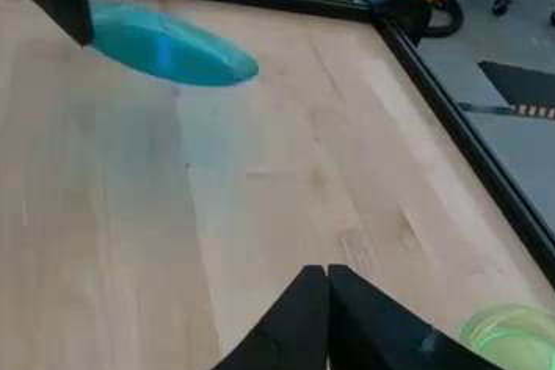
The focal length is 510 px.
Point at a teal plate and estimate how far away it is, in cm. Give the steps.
Location: (157, 44)
Edge pixels: (161, 76), (181, 20)
Apparent span = √((181 − 161)² + (76 − 20)²) = 59 px
True span ≈ 4.4 cm
Depth = focal length × true span / apparent span = 510 × 4.4 / 59 = 38.0 cm
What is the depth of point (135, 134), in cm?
41.9
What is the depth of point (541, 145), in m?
2.473
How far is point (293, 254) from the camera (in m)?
0.376
